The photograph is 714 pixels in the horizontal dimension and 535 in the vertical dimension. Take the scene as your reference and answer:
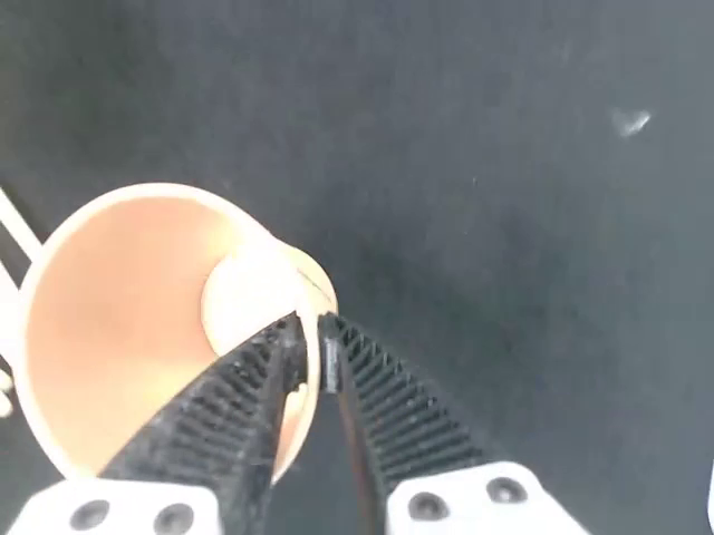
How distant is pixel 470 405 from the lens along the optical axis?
258 millimetres

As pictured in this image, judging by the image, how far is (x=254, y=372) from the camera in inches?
4.28

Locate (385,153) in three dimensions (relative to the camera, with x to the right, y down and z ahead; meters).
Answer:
(0.017, -0.053, 0.249)

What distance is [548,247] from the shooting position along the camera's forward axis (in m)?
0.273

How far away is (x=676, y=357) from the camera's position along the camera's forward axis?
292mm

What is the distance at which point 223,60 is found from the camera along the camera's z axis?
23.0 centimetres

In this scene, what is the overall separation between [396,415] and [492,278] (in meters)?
0.179

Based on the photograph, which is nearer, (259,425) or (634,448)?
(259,425)

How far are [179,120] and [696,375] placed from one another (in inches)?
12.35

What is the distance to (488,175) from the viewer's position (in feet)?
0.870

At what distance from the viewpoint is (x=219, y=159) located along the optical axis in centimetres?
22.8

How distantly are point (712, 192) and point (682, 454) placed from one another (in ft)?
0.507

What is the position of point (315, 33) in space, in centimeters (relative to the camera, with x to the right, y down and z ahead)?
(-1.7, -10.8, 24.2)

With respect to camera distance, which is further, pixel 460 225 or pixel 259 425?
pixel 460 225

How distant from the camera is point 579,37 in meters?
0.280

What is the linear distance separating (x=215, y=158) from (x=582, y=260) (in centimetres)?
19.9
